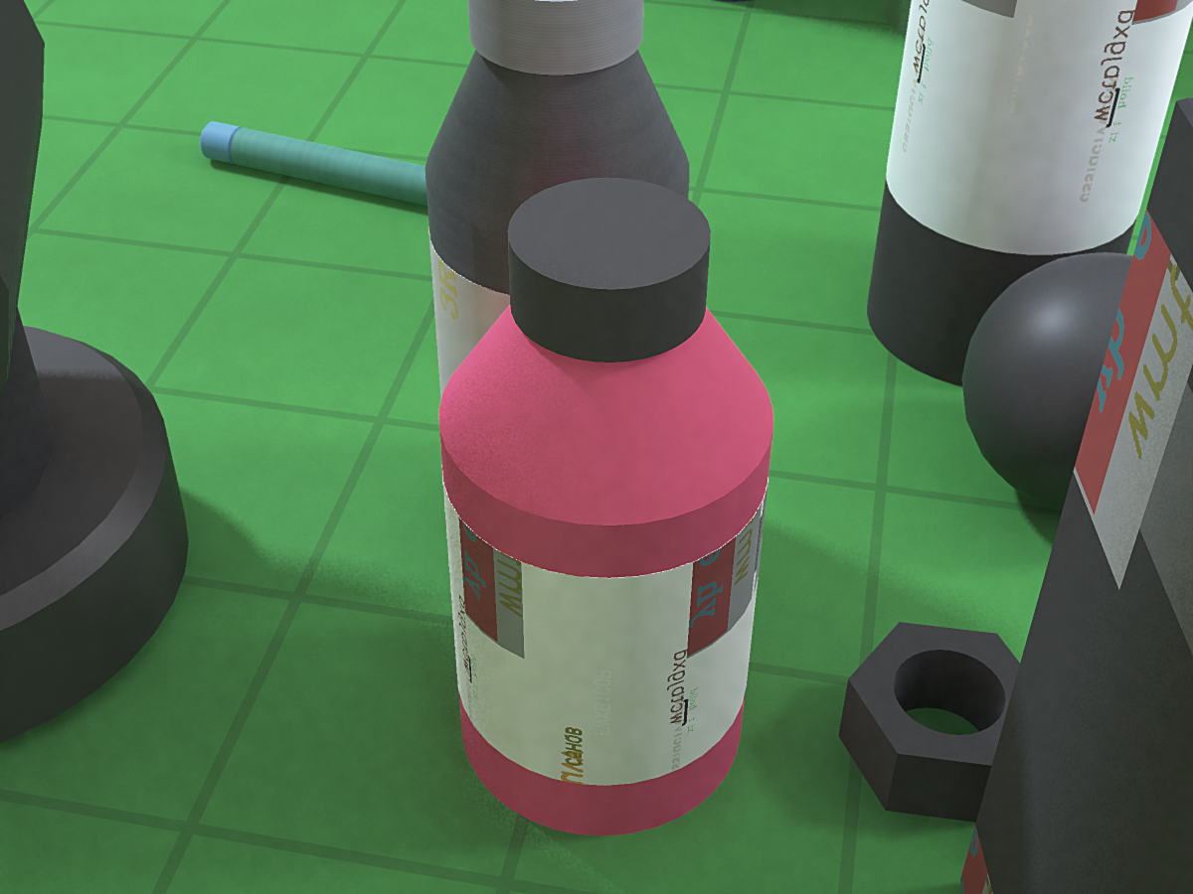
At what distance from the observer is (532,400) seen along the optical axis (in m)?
0.24

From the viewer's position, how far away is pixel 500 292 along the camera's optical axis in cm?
28.2

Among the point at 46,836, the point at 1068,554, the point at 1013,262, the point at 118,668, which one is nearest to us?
the point at 1068,554

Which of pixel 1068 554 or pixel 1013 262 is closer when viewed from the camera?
pixel 1068 554

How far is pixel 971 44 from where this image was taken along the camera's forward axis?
0.33 m

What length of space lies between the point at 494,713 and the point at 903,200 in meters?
0.17

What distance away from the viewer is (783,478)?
0.36 metres

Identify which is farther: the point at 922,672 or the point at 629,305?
the point at 922,672

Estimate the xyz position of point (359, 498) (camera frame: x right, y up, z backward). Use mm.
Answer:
(-53, -11, -354)

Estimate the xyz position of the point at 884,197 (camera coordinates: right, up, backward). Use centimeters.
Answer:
(7.0, 6.1, -38.5)

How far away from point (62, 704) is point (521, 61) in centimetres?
14.9

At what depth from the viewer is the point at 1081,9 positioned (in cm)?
31.9

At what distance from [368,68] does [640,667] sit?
0.31 meters

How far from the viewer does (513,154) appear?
10.60 inches

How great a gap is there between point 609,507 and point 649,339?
2.6 centimetres

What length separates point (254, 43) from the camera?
520 millimetres

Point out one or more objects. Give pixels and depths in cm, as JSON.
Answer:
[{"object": "nut", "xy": [915, 751], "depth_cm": 28.0}]

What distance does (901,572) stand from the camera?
337 mm
